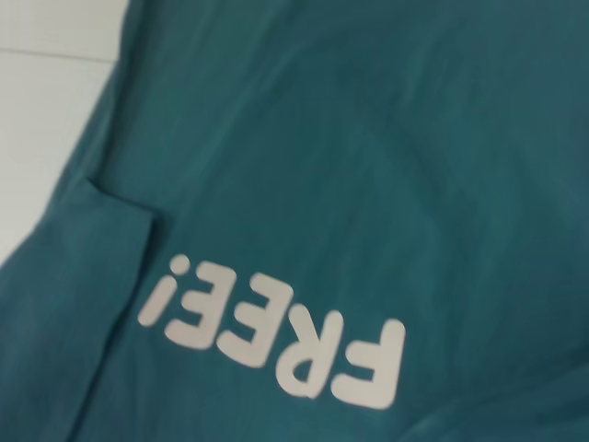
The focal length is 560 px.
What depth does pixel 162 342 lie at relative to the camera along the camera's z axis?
1.164ft

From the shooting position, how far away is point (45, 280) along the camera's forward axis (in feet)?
1.34

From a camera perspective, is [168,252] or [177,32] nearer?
[168,252]

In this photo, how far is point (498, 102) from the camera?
1.134 feet

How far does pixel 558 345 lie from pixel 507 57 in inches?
7.29

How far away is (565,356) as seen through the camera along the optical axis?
0.27 meters

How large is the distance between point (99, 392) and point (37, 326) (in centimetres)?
7.8

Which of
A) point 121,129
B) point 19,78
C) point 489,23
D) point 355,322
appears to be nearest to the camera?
point 355,322

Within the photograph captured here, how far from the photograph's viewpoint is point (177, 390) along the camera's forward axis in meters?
0.34

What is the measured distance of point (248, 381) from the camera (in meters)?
0.32

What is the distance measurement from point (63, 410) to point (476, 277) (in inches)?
10.47

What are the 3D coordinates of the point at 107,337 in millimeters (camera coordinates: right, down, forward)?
(-127, 76, 370)

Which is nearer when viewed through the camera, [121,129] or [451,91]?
[451,91]

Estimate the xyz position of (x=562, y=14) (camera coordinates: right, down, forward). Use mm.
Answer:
(167, -133, 358)

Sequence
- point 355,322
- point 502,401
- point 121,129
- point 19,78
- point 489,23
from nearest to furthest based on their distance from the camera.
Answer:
point 502,401 → point 355,322 → point 489,23 → point 121,129 → point 19,78

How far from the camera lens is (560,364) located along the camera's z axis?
27.1 centimetres

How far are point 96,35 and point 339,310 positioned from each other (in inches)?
14.86

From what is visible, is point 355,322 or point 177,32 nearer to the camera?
point 355,322

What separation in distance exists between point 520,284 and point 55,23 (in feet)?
1.66

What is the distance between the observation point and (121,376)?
1.161 feet

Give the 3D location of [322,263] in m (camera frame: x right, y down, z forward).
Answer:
(0.014, 0.025, 0.339)

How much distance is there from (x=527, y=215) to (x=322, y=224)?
0.12 m

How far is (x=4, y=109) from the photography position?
52.9 centimetres
